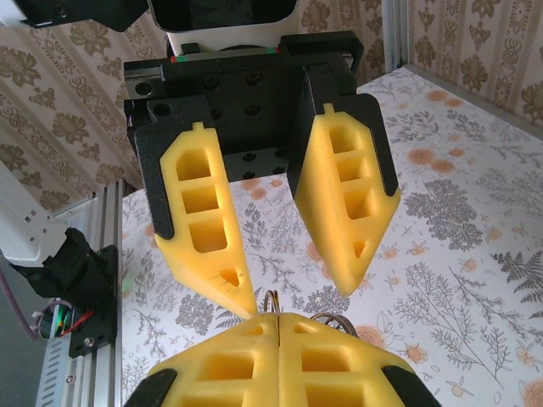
### depth of point (412,197)
Approx. 50.4 cm

### Estimate how far from the lens point (119,331) is.
Approx. 49.5 cm

### Say the depth of point (100,19).
Approx. 16.8 cm

### In terms of depth, which comes first from the camera: point (355,28) or point (520,167)?
Point (520,167)

### Tell me: point (220,99) or point (435,13), which is nearer the camera?
Point (220,99)

### If I drew a straight line from point (220,99) to point (520,167), how long would it be?
Approx. 52.2 cm

### I want to know how far point (100,19) is from point (435,13).
Approx. 69.8 cm

